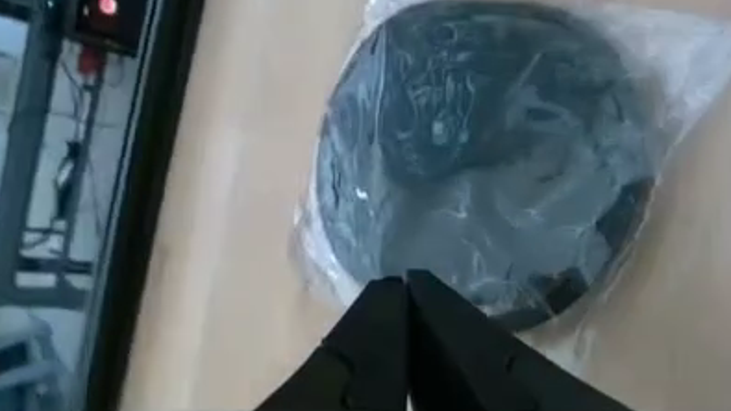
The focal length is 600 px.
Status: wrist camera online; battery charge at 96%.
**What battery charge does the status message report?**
The status message reports a battery charge of 96%.

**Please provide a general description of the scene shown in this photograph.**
A dark item sealed in clear plastic rests on a pale, wood-coloured surface, with the black gripper visible at the bottom edge. On the left, a black-edged area shows a view of dark frame-like structures, cables and a glowing reddish light.

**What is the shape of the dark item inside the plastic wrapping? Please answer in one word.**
Round

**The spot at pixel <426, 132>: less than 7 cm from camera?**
No.

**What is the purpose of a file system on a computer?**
A file system organises how data is stored on and retrieved from a storage device.

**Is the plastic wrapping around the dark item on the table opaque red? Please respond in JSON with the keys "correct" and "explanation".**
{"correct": false, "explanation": "The plastic wrapping is clear rather than opaque red."}

